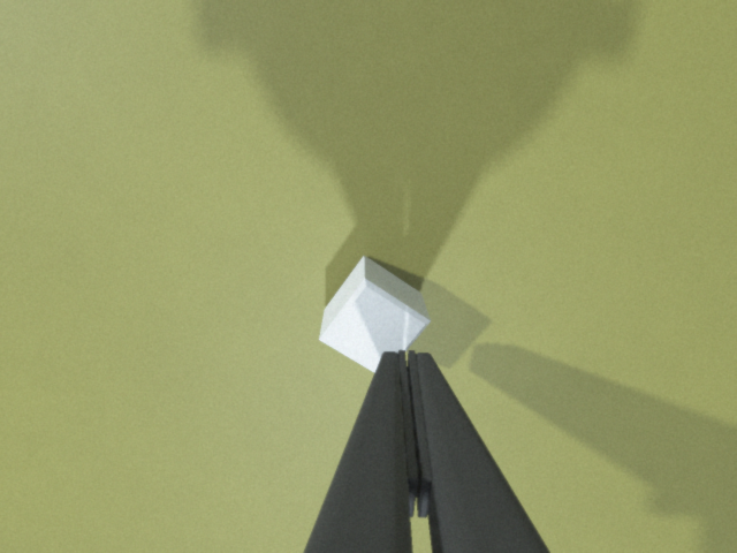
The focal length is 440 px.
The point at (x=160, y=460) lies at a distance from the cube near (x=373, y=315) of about 10.0 centimeters.
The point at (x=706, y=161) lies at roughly 11.9 centimeters from the camera.
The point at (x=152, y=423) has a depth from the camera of 14.5 centimeters.
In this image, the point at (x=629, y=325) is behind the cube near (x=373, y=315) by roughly 2.6 centimeters.
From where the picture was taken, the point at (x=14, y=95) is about 11.0 centimeters away.
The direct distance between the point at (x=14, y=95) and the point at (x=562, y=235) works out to 14.9 centimeters.
